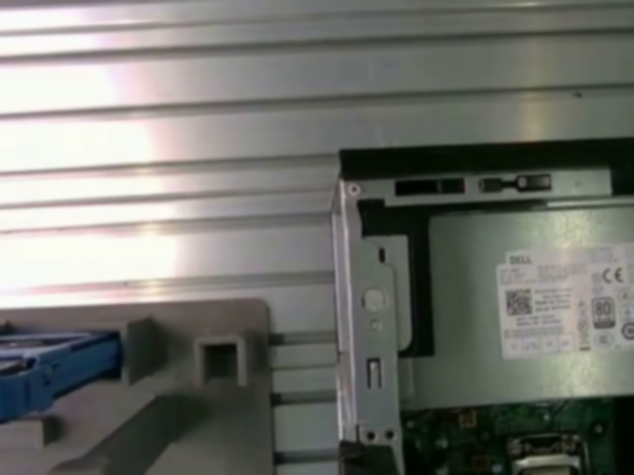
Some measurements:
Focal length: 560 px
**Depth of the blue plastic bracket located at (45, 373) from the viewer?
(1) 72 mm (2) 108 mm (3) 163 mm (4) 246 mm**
4

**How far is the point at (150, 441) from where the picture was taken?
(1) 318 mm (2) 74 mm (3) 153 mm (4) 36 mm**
1

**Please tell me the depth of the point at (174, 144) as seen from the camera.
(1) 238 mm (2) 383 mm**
2

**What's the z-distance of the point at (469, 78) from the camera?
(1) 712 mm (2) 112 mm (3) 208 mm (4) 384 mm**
4

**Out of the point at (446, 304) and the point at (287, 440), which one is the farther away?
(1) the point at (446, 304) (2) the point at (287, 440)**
2

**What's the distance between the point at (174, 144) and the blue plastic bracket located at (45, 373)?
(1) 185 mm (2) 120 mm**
1

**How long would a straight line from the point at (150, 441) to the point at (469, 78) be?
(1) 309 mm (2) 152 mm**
1

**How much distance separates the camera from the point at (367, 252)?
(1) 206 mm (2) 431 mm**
1

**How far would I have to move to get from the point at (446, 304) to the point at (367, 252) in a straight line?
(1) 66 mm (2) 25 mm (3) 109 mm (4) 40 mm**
4

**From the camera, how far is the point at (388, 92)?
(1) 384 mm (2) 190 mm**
1

